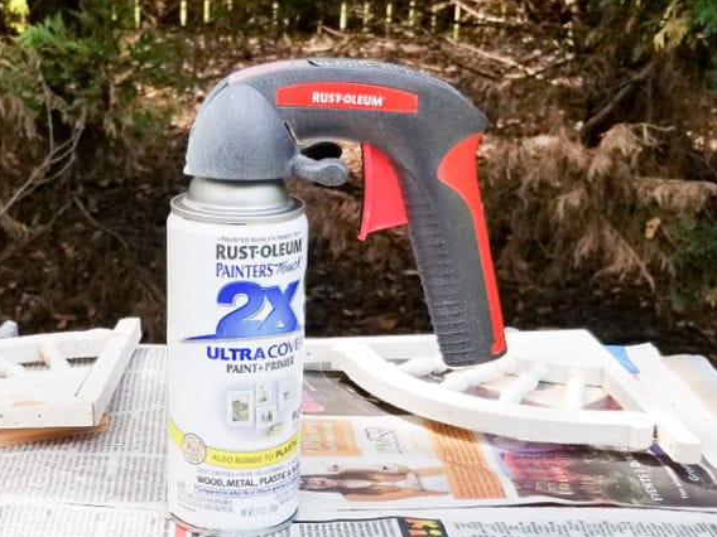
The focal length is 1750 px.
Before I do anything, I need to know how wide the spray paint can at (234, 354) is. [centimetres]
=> 6.8 centimetres wide.
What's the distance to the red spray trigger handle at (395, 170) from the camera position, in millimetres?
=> Maybe 908 millimetres.
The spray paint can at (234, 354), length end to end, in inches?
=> My estimate is 7.1 inches.
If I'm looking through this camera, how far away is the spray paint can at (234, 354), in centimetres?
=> About 88.7 centimetres from the camera.
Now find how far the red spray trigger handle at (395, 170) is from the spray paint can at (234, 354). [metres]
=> I get 0.130 metres.
